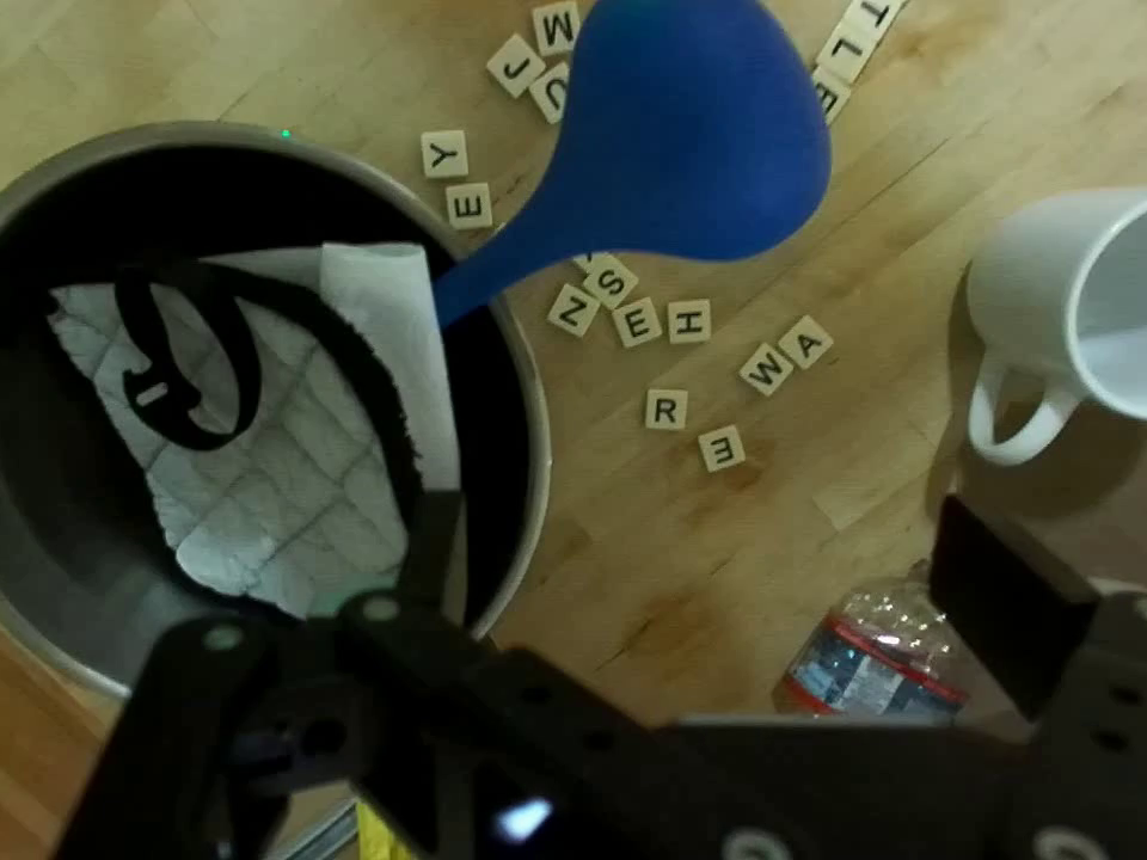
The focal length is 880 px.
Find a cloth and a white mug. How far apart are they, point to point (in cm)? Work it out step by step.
Cloth: pixel (283, 529), depth ~ 32.3 cm
White mug: pixel (1128, 282), depth ~ 36.3 cm
Difference across the image ~ 35.2 cm
Depth difference = 36.3 - 32.3 = 4.0 cm
Distance = sqrt(difference across the image**2 + depth difference**2) = sqrt(35.2**2 + 4.0**2) = 35.4 cm
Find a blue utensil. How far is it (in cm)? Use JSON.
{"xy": [687, 171], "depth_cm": 23.0}
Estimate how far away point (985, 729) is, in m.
0.433
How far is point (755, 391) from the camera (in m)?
0.407
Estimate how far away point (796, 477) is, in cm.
41.7
